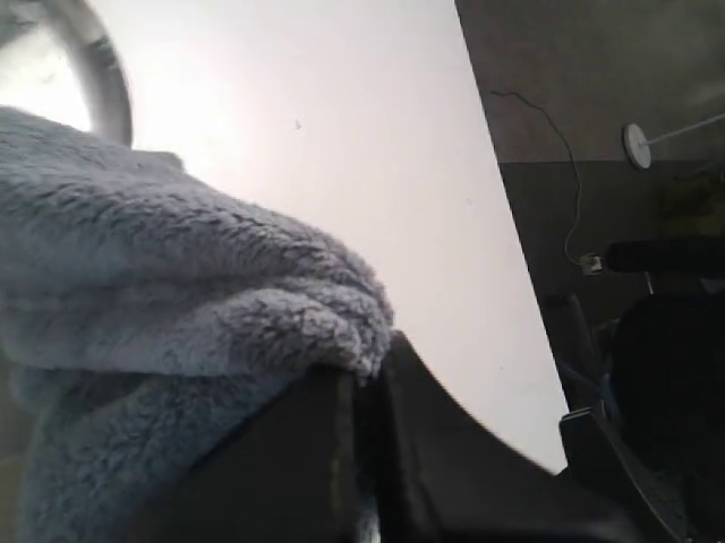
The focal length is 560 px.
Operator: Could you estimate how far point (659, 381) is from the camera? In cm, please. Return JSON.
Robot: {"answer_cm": 175.1}
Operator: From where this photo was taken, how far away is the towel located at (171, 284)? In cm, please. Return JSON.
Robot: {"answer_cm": 10.4}
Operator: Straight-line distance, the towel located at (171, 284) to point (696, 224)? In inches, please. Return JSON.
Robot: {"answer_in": 157.1}
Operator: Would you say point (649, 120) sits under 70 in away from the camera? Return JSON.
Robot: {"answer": false}
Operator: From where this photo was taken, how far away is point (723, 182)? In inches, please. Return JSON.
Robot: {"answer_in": 136.4}
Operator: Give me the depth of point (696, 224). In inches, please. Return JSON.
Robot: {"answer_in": 137.2}
